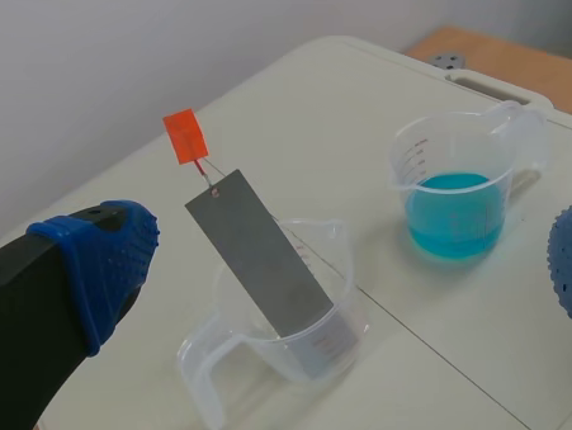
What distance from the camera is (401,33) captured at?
99.8 centimetres

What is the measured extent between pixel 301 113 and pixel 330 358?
33.4 centimetres

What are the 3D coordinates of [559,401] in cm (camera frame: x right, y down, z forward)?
(17.1, 11.7, 30.4)

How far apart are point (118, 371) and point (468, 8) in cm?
103.9

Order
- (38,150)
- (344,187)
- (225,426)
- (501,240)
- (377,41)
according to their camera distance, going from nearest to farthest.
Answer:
(225,426), (501,240), (344,187), (38,150), (377,41)

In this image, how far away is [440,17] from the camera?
3.418 feet

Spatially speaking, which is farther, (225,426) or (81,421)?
(81,421)

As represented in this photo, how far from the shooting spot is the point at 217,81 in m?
0.822

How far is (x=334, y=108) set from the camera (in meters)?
0.586

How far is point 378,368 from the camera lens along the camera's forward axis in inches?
13.96

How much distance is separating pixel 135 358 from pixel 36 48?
0.449 meters

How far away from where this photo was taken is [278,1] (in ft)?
2.668

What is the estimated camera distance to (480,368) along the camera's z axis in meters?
0.333

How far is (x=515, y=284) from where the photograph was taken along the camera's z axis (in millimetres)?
366

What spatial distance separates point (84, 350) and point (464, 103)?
1.678ft

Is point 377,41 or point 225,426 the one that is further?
point 377,41

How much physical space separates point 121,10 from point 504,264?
59.2cm

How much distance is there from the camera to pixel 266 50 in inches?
33.26

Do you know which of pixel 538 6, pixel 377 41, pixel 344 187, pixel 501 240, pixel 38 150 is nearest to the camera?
pixel 501 240

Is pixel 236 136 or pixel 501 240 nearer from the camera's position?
pixel 501 240

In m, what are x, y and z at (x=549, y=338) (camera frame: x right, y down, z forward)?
(0.180, 0.084, 0.332)

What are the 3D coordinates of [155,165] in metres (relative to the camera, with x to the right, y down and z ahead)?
(-0.157, -0.060, 0.607)

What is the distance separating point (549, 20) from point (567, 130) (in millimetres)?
1075
